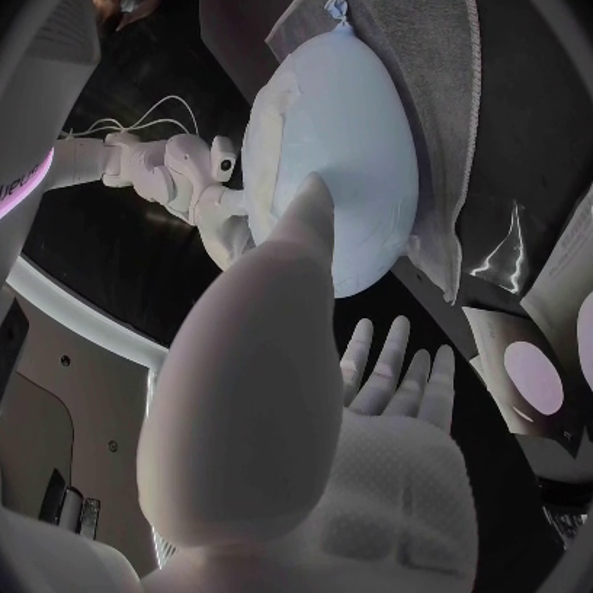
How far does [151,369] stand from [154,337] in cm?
26.0

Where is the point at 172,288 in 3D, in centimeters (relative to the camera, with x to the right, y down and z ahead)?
(-90.4, -5.1, 128.3)

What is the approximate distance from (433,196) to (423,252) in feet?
0.330

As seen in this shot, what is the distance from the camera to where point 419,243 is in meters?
0.234

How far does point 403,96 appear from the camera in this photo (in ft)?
0.370

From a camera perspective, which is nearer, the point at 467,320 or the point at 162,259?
the point at 467,320

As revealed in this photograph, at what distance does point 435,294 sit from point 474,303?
0.094 metres

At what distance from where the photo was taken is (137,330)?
1.382 metres

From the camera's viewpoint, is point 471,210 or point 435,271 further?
point 435,271

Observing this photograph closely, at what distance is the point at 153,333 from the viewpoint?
4.878 ft

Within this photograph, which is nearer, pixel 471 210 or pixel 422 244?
pixel 471 210

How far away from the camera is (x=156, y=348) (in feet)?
4.875

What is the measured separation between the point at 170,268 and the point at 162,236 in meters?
0.213

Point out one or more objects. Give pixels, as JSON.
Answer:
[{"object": "cloth", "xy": [420, 41]}, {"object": "balloon", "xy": [342, 128]}]

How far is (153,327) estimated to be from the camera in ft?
4.724

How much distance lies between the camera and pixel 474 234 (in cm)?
13.7

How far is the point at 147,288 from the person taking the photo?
120.3cm

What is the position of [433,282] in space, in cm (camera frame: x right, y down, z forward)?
(20.4, -1.8, 25.3)
